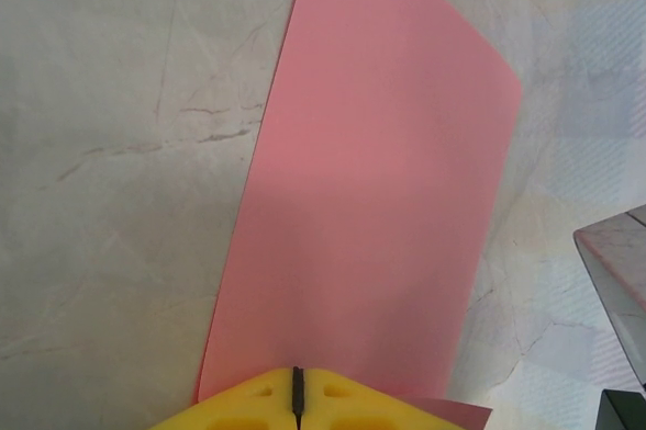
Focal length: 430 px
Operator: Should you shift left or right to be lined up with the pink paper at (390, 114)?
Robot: Right for the pink paper at (390, 114).
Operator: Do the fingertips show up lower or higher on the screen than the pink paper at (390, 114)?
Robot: In the camera image, the fingertips appear lower than the pink paper at (390, 114).
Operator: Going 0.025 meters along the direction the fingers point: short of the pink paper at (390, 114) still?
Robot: yes
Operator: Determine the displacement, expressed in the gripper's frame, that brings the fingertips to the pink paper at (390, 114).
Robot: Move 0.022 meters to the right, 0.052 meters up and 0.037 meters forward.
